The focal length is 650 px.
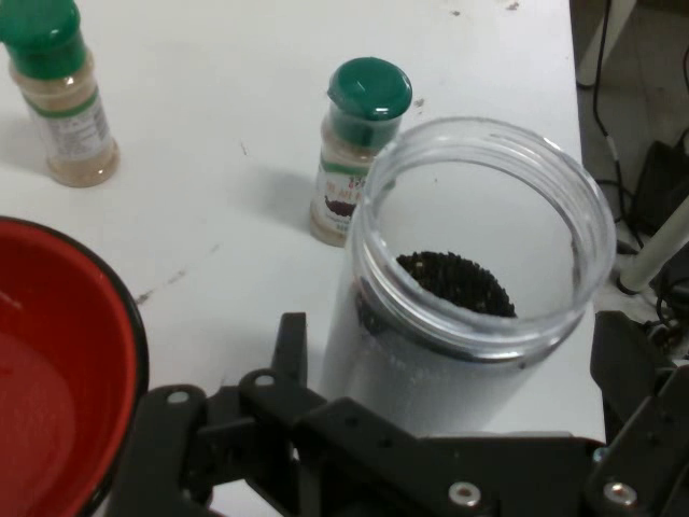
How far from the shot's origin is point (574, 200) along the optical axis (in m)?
0.170

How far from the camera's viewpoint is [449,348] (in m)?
0.153

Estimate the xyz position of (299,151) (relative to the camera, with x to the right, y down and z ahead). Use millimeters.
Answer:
(-28, -64, 392)

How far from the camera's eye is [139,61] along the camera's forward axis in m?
0.418

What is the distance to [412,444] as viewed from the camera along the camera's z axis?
0.106m

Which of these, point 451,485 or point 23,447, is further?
point 23,447

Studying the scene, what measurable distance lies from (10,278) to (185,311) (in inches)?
3.16

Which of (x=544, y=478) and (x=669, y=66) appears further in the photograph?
(x=669, y=66)

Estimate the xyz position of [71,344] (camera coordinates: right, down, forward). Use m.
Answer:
(-0.121, 0.038, 0.290)

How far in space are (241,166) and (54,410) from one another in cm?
16.7

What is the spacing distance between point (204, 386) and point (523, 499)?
0.229 m

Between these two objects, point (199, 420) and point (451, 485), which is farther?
point (199, 420)

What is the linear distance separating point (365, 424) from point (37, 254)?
0.213m

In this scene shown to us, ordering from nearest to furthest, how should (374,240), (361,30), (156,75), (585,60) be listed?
(374,240), (156,75), (361,30), (585,60)

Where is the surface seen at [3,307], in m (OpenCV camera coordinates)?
(-0.152, 0.022, 0.292)

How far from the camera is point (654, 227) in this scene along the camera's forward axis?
3.470 feet

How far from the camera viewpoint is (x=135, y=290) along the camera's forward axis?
33.3cm

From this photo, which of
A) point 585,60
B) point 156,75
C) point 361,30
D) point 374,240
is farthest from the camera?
point 585,60

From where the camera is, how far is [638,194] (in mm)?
1092

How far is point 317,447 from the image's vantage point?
11.5 cm

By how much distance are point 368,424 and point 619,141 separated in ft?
3.930

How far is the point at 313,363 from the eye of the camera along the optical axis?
1.052 feet
